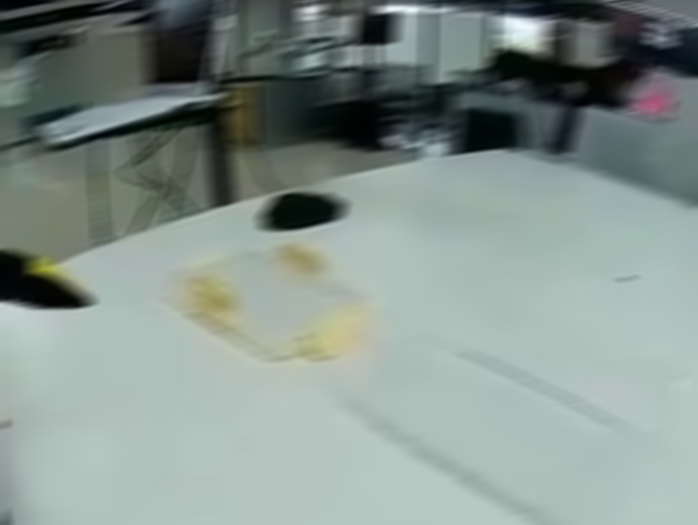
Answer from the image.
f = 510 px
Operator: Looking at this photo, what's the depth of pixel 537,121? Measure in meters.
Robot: It's roughly 3.891 m from the lens.
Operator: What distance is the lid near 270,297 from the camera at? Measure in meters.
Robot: It's roughly 0.446 m from the lens.
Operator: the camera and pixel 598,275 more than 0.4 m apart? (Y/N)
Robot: Y
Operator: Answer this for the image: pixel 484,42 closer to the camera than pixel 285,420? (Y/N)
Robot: N
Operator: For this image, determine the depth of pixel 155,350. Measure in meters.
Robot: 0.369 m or so.
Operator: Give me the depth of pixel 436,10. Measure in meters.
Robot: Looks like 5.276 m.
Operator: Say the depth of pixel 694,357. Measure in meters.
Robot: Roughly 0.371 m from the viewpoint.
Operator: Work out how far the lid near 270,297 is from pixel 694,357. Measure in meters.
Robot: About 0.387 m, straight-line.
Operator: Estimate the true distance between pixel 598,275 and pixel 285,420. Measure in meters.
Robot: Estimated: 0.395 m.
